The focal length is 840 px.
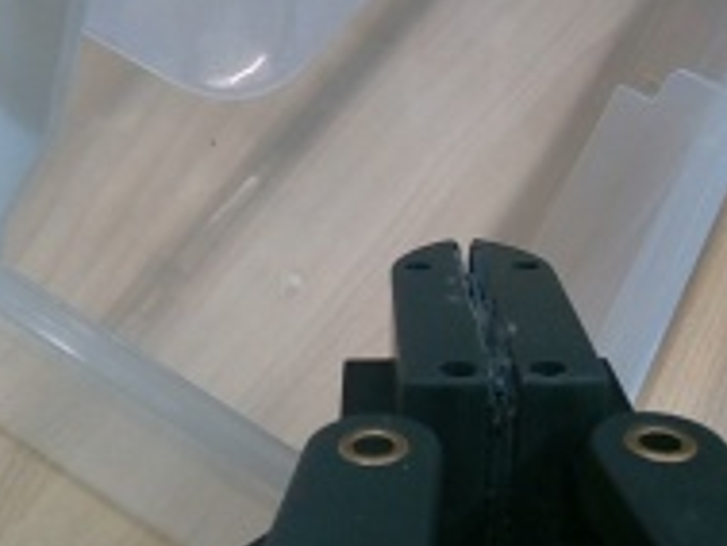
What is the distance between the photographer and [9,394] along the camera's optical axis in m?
0.183

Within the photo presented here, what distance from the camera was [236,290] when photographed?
227 mm

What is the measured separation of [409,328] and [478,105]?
0.627 ft

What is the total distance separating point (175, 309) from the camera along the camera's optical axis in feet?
0.726

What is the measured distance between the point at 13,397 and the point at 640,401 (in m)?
0.156

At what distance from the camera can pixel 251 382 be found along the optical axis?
8.37 inches

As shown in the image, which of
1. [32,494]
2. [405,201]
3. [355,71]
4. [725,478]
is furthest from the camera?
[355,71]

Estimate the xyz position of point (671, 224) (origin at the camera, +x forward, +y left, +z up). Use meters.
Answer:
(0.131, -0.049, 0.008)

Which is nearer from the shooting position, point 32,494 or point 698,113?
point 698,113

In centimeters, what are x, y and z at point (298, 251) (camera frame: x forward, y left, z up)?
(23.6, 1.8, 0.6)

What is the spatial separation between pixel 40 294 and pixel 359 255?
133 mm

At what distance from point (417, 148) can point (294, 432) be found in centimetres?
10.2

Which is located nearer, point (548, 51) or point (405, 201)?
point (405, 201)

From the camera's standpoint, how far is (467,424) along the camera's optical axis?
85mm

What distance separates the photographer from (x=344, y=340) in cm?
22.2

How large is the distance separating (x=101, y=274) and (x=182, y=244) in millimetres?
23

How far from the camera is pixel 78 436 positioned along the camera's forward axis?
179 mm

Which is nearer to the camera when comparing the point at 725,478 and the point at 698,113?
the point at 725,478

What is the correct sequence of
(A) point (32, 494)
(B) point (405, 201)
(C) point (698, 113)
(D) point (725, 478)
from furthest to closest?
(B) point (405, 201) → (A) point (32, 494) → (C) point (698, 113) → (D) point (725, 478)

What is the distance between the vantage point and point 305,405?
0.692ft

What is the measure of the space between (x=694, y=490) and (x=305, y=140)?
0.670 ft

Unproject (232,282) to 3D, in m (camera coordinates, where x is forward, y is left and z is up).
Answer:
(0.228, 0.035, -0.003)

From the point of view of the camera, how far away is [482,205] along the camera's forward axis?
0.253 metres
